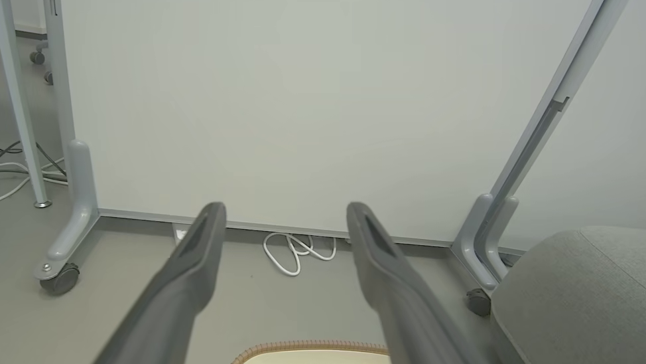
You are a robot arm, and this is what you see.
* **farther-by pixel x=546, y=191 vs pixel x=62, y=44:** 13.7 inches.
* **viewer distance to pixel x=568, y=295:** 20.3 inches.
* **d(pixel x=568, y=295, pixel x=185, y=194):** 28.9 inches.
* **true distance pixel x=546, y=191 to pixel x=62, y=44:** 44.4 inches.
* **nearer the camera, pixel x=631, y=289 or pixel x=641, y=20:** Pixel x=631, y=289.
